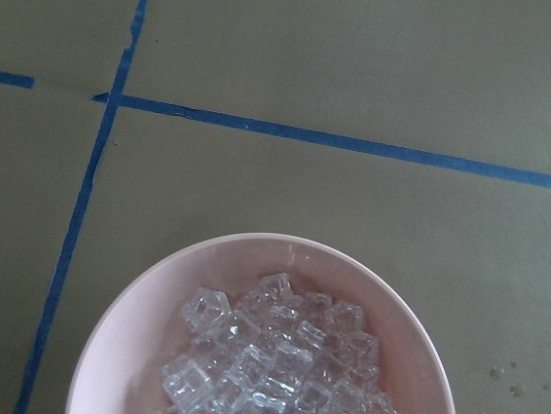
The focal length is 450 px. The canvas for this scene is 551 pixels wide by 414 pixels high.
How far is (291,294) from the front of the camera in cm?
30.2

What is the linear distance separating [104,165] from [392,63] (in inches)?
9.75

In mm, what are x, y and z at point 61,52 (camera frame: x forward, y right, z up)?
(390, -183, 132)

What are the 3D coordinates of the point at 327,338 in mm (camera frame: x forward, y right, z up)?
(292, 34, -86)

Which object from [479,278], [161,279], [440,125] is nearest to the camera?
[161,279]

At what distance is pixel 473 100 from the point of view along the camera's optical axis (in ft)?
1.167

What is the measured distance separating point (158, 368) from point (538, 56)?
37.6 cm

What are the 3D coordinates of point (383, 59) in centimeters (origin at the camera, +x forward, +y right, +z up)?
(36.7, 8.8, 12.0)

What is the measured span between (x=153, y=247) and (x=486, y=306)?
0.254m

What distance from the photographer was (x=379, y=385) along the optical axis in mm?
288

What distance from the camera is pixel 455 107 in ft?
1.167

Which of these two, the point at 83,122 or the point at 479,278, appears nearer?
the point at 479,278

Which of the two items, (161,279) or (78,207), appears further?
(78,207)

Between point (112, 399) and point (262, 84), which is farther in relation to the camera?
point (262, 84)

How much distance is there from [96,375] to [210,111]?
0.212m

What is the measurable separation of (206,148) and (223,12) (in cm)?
12.1

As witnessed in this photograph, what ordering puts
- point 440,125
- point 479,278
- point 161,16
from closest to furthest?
1. point 479,278
2. point 440,125
3. point 161,16

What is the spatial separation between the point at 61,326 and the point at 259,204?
177 mm

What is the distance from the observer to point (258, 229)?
348mm

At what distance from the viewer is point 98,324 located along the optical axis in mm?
245

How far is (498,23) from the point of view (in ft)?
1.202

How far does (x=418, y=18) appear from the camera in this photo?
14.65 inches

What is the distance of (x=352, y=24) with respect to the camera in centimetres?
37.5
